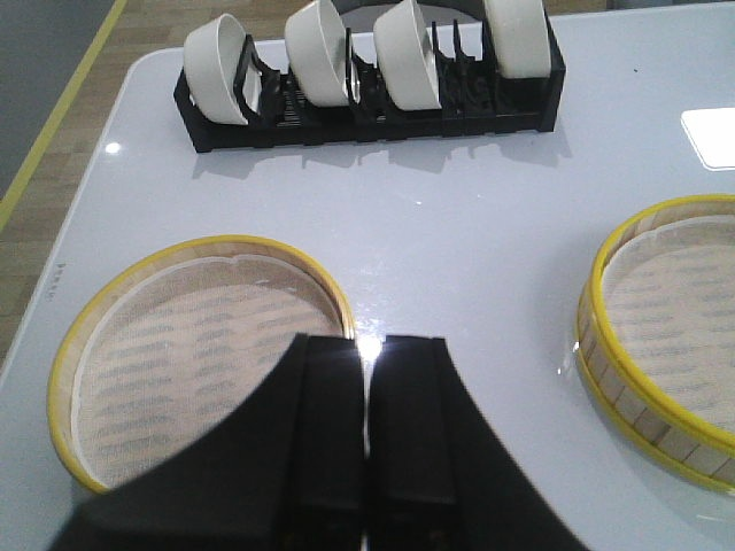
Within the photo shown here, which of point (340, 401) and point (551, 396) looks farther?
point (551, 396)

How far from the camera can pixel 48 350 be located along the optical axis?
500mm

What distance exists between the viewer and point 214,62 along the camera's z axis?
58.1 cm

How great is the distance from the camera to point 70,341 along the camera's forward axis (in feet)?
1.402

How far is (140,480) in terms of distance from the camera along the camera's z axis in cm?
6.8

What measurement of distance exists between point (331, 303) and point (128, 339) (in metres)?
0.171

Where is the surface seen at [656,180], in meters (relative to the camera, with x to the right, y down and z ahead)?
(0.287, -0.069, 0.565)

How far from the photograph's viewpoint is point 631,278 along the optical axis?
1.502 feet

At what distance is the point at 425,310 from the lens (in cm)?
49.5

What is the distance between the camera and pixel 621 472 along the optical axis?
15.61 inches

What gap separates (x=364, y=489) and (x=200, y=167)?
0.602 m

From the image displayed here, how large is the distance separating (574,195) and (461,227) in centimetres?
12.0

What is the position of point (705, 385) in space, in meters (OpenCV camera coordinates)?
(0.236, 0.094, 0.397)

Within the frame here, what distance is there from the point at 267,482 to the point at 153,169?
623 millimetres

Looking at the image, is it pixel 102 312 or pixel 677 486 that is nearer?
pixel 677 486

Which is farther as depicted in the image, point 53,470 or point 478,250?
point 478,250

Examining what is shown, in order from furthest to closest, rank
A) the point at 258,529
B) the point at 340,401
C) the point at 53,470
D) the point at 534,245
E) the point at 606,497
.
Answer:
the point at 534,245 > the point at 53,470 > the point at 606,497 > the point at 340,401 > the point at 258,529

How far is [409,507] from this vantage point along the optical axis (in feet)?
0.236

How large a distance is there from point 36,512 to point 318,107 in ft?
1.504

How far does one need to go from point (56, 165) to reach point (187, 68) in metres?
1.706

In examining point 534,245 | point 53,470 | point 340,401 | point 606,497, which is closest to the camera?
point 340,401

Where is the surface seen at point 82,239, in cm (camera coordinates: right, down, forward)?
(-29.2, -1.1, 57.9)

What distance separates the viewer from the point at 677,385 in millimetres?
399
